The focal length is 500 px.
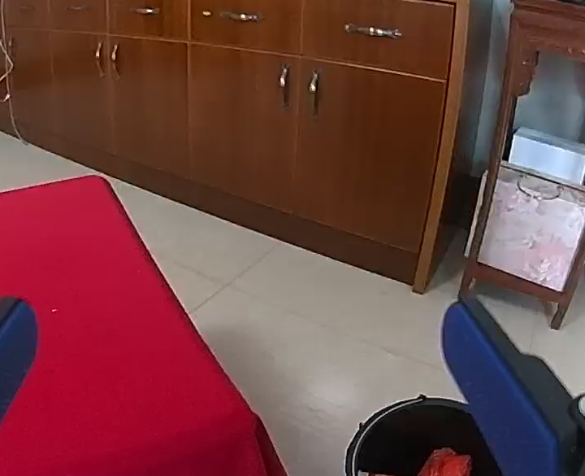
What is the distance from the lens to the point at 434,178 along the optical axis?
3.904 ft

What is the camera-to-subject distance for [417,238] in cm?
128.4

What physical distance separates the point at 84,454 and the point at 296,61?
110.9 centimetres

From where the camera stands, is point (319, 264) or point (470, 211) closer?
point (319, 264)

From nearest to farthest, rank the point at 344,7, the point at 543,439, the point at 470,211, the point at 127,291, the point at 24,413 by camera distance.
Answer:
the point at 543,439, the point at 24,413, the point at 127,291, the point at 344,7, the point at 470,211

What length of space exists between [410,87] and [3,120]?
202.6cm

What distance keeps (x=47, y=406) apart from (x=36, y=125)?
1991mm

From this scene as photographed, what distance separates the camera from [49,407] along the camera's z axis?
0.367 meters

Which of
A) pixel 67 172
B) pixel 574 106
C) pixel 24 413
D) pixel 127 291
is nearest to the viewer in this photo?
pixel 24 413

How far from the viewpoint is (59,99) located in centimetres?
183.1

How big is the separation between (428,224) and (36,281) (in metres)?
0.974

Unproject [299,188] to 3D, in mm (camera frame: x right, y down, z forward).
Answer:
(20, -140, 1410)

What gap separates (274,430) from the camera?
3.024ft

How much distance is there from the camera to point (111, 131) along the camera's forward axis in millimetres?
1729

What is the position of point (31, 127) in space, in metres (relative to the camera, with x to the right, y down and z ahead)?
(-1.201, -0.485, 2.028)

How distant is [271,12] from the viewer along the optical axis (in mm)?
1207

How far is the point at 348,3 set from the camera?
43.23 inches

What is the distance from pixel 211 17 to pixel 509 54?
0.820m

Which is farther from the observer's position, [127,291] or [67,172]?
[67,172]

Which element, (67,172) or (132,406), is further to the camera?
(67,172)

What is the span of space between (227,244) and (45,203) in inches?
33.26

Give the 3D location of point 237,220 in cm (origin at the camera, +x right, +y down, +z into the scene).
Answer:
(-17.5, -5.4, 158.8)

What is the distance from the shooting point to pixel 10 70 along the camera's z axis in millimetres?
1946
